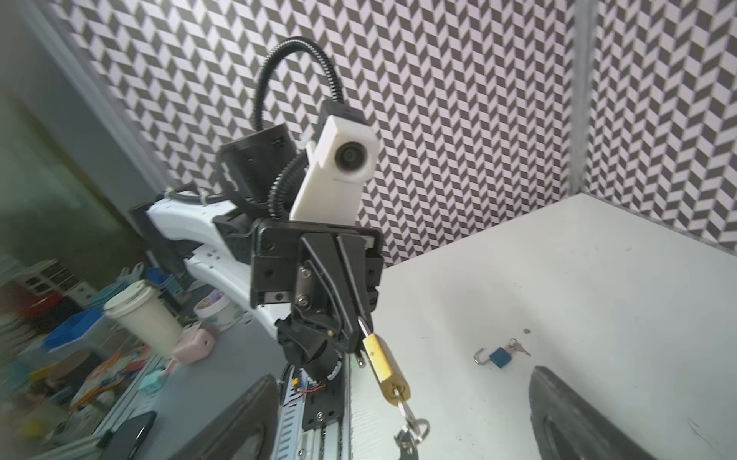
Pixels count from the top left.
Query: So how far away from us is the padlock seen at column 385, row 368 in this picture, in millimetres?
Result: Close to 103 millimetres.
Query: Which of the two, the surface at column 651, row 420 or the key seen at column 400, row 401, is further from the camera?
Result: I'd go with the surface at column 651, row 420.
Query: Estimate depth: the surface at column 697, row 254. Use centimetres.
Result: The depth is 46.9 centimetres.
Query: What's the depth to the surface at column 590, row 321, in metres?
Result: The depth is 0.426 metres.
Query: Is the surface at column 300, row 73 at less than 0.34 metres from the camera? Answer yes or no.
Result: no
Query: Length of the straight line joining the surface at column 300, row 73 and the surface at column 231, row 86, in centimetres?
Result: Roughly 14.7 centimetres in a straight line.
